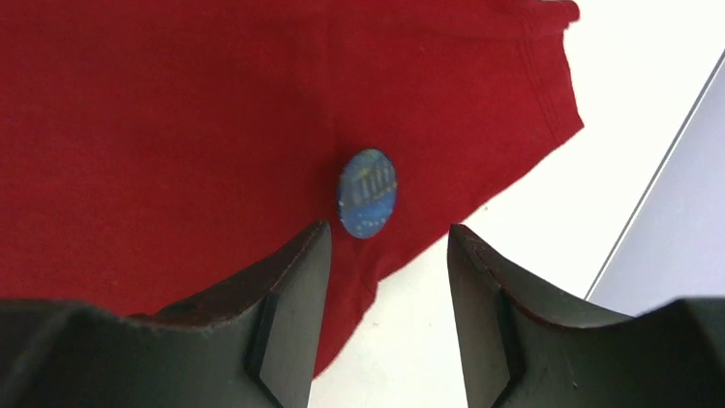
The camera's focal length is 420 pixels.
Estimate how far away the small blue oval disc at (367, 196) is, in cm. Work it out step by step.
True size ~ 4.4 cm
Edges: (367, 149), (367, 237)
Size in pixels = 237 - 149 = 88 px
Distance from the camera = focal length * true size / size in pixels = 420 * 4.4 / 88 = 21.0 cm
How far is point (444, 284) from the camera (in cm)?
27.6
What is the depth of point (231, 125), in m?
0.170
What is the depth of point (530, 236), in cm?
30.7
